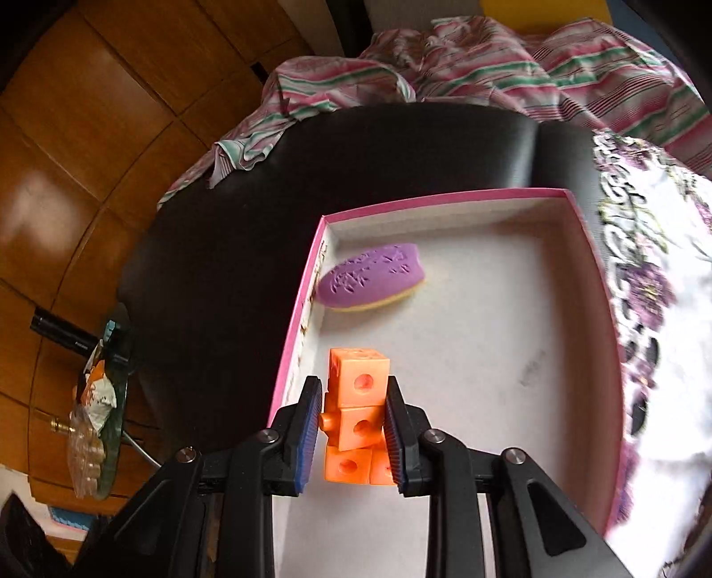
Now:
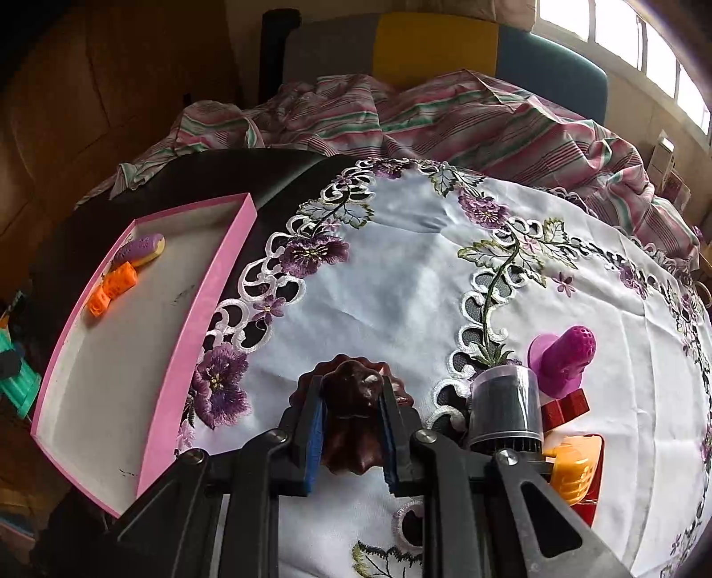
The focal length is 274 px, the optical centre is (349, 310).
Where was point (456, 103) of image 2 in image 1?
[608, 59]
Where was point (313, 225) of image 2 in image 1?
[631, 243]
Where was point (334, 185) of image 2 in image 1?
[607, 176]
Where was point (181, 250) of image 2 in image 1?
[465, 276]
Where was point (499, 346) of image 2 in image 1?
out of view
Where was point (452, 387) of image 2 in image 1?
out of view
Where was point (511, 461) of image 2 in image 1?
on the gripper
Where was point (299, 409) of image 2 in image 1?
on the gripper
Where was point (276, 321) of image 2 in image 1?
[652, 395]
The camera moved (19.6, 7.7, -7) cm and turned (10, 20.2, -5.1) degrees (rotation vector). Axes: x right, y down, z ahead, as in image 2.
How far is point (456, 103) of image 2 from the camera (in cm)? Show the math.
In image 1: (608, 59)
Lens distortion: too large to triangulate
Depth: about 43.8 cm
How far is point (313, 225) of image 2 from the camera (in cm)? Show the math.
In image 1: (631, 243)
Lens distortion: too large to triangulate
Depth: about 25.9 cm
